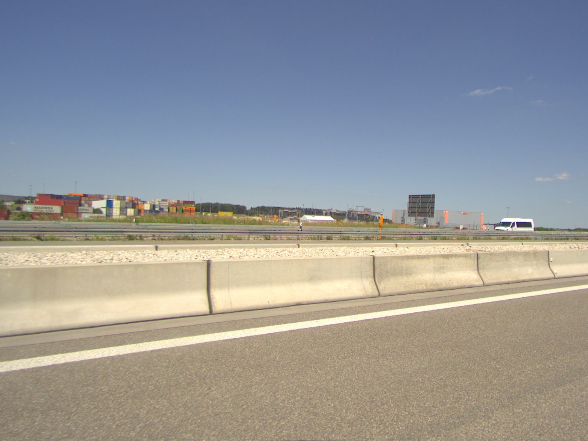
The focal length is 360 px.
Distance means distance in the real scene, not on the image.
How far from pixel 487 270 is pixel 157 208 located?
117ft

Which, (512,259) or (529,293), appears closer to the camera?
(529,293)

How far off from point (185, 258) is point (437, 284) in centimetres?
570

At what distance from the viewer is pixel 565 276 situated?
10472 millimetres

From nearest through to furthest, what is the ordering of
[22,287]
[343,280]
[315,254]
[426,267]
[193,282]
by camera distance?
[22,287]
[193,282]
[343,280]
[315,254]
[426,267]

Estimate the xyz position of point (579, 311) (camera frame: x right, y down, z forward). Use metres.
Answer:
(5.05, 1.54, 6.21)

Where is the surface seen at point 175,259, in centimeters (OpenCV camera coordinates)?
(-184, 58, 570)

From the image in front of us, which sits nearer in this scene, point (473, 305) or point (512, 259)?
point (473, 305)

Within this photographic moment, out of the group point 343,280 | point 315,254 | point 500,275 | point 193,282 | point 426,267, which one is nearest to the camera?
point 193,282

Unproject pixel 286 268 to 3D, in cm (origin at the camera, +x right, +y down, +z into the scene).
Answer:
(-14, 85, 658)

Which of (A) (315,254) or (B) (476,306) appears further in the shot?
(A) (315,254)

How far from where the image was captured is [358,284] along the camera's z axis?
24.1 feet

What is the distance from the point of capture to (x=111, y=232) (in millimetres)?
24541

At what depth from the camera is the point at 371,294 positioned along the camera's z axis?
7314 mm

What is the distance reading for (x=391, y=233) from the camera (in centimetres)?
3672

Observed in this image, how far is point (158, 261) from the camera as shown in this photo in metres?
5.59

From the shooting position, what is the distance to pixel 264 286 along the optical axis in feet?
21.0

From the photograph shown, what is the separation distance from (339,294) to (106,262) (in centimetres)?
403

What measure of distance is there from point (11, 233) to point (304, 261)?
2032 centimetres

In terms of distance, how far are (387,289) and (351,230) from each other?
74.7 feet

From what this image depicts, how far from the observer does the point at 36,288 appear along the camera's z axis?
4878 mm

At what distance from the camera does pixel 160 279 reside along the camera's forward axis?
555cm

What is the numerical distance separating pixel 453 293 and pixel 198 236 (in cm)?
1957
